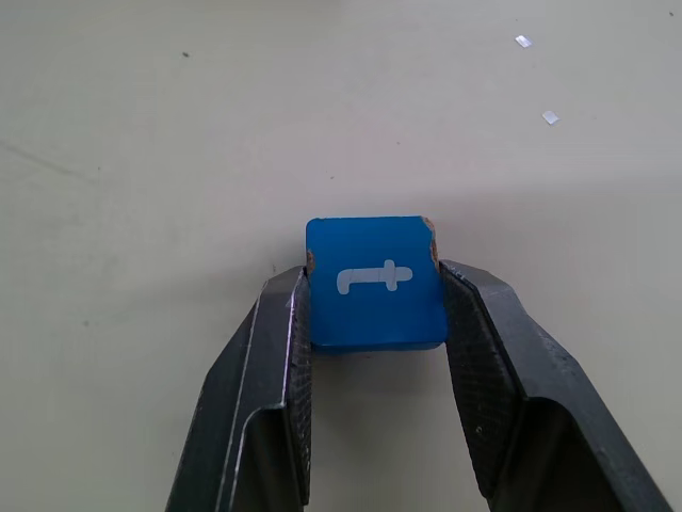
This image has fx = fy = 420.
depth separation pixel 502,420 to pixel 19,166: 61 millimeters
nearest pick (pixel 212,278, pixel 380,326): pixel 380,326
pixel 82,250 observed depth: 115 millimeters
viewer distance to pixel 506,491: 65 millimeters
depth reading for pixel 159,226: 119 millimeters
point-to-point distance pixel 212,278–pixel 159,226: 23 millimeters
